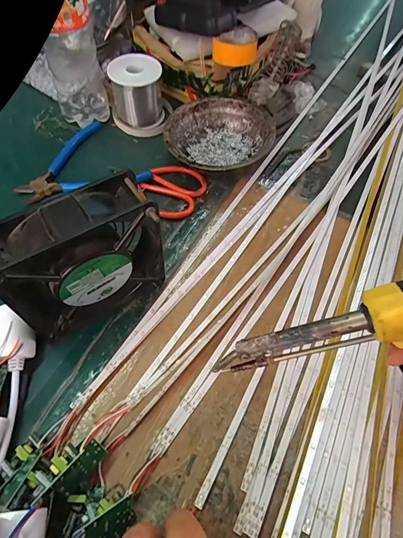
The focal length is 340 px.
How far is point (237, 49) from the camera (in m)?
0.421
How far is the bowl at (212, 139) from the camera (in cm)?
41.8
